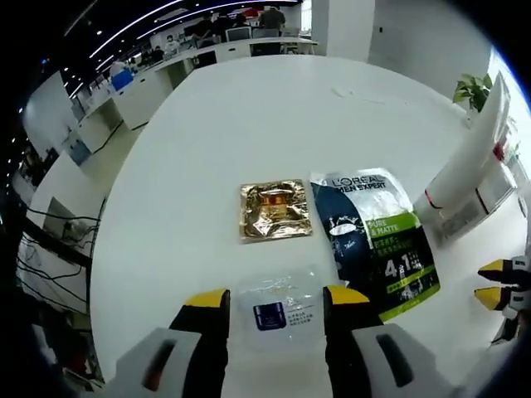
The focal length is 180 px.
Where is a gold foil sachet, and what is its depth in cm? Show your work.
Position in the image: (275, 210)
Edges: (241, 214), (307, 206)
Size in the image = sqrt((307 - 241)**2 + (214 - 206)**2) = 66 px
True size ~ 6.2 cm
Depth = focal length * true size / size in the image = 180 * 6.2 / 66 = 16.9 cm
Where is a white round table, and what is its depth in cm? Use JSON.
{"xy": [249, 117], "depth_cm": 25.1}
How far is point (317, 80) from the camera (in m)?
0.349
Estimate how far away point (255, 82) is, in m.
0.346
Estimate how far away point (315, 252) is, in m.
0.141
